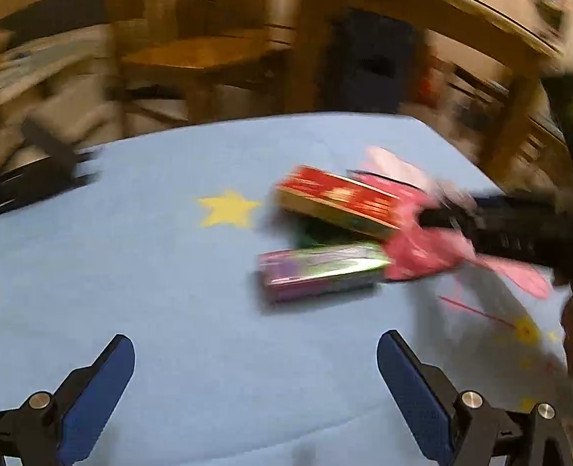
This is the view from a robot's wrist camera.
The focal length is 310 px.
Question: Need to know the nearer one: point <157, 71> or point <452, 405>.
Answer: Point <452, 405>

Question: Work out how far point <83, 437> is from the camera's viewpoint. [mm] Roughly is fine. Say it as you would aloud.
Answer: Fifty-five millimetres

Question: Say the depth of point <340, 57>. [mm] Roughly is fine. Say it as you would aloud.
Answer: One thousand two hundred eighty-one millimetres

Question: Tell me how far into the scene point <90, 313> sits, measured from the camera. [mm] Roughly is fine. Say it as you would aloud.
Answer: One hundred sixty millimetres

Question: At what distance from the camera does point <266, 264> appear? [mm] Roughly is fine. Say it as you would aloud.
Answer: One hundred eighty-seven millimetres

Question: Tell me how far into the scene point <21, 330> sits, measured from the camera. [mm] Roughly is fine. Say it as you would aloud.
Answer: One hundred thirty-eight millimetres

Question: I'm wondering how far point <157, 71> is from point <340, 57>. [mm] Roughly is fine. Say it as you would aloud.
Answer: Nine hundred fifty-eight millimetres

